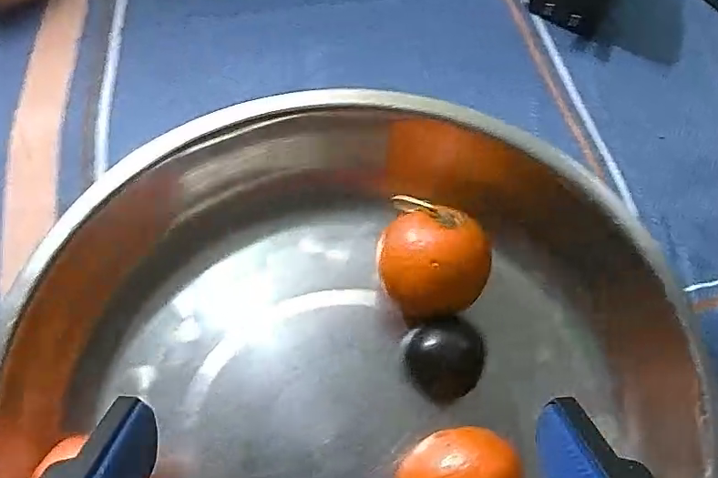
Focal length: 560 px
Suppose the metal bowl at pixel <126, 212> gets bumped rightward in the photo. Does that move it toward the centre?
yes

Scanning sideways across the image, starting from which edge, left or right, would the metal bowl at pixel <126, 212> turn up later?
right

